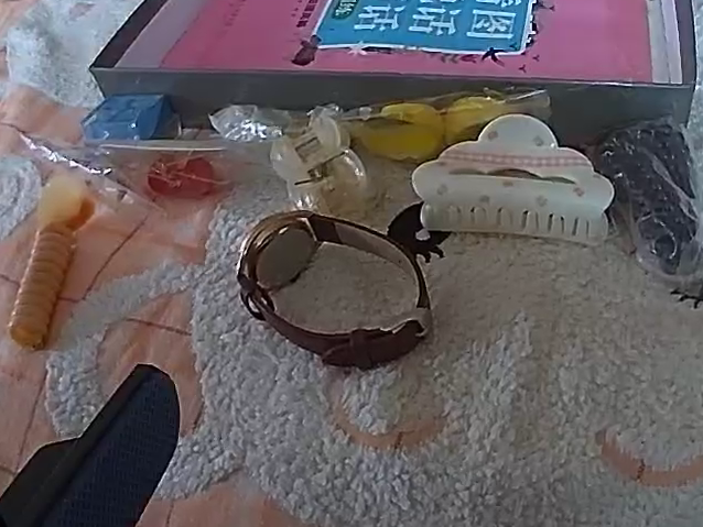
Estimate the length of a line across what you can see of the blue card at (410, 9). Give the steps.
True size ≈ 12.4 cm
Opposite edges: (326, 6), (532, 15)
Size in pixels = √((532 - 326)² + (15 - 6)²) = 206 px
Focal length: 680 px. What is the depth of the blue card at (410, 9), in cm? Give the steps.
Distance from the camera = focal length × true size / size in pixels = 680 × 12.4 / 206 = 40.9 cm
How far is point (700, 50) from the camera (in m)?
0.350
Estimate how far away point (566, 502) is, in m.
0.184
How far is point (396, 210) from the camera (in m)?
0.284
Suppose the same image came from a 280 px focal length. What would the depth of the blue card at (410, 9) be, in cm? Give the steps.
Distance from the camera = focal length × true size / size in pixels = 280 × 12.4 / 206 = 16.9 cm
